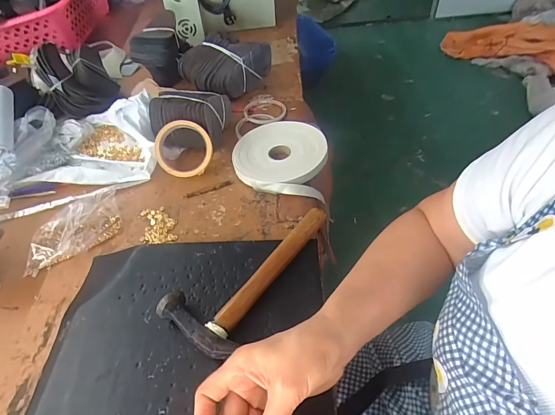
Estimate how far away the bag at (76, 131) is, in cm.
64.2
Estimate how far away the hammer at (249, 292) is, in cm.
44.9
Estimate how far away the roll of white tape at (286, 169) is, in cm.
61.5
